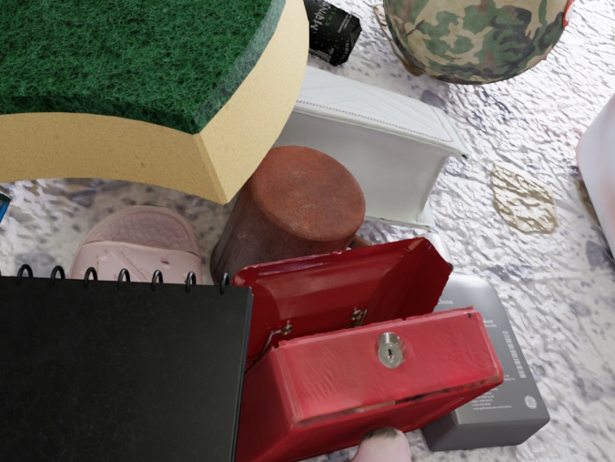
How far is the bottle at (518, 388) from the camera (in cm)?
65.1
